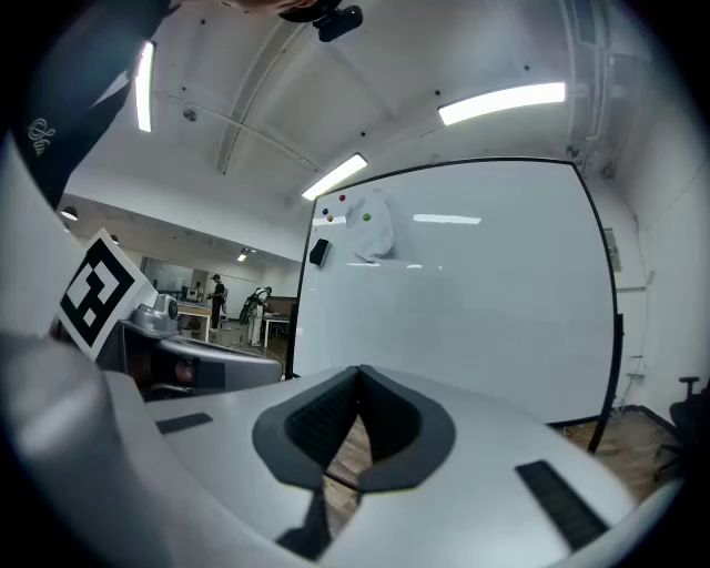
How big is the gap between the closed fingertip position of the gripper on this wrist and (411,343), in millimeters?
429

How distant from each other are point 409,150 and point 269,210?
2.84 m

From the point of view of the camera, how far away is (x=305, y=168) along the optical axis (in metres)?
2.40

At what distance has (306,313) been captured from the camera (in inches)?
27.69

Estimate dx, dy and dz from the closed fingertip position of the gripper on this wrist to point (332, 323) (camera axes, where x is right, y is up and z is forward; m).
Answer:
(-0.095, -0.099, 0.525)

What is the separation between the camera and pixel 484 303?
1.325 ft

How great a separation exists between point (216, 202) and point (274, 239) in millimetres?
1331

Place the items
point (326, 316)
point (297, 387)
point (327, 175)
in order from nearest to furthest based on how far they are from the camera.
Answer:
point (297, 387)
point (326, 316)
point (327, 175)

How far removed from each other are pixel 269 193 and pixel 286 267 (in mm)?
1929

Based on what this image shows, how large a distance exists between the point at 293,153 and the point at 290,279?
2.86 m

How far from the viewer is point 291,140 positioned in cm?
196.0

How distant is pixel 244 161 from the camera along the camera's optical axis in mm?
2183

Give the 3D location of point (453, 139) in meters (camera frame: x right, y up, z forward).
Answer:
(1.134, 1.744, 1.473)

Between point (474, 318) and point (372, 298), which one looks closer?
point (474, 318)

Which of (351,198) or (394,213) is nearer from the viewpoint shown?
(394,213)

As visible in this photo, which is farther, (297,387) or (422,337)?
(422,337)

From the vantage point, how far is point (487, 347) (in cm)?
37.5

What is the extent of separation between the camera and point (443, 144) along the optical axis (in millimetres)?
1597

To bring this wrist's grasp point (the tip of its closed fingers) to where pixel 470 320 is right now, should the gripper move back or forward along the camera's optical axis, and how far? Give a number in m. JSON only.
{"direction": "forward", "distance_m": 0.307}

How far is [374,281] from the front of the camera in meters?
0.58

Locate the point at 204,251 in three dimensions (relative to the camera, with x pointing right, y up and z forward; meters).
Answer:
(-4.047, 0.864, 3.435)

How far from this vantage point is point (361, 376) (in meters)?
0.10

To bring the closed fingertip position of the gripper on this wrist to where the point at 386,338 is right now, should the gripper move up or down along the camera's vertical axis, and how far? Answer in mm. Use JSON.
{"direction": "down", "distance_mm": 124}

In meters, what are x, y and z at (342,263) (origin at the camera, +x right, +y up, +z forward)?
(-0.066, 0.083, 0.664)

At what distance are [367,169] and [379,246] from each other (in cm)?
230.3

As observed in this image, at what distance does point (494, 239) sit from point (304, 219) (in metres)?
3.86

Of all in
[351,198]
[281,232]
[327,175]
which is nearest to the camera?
[351,198]
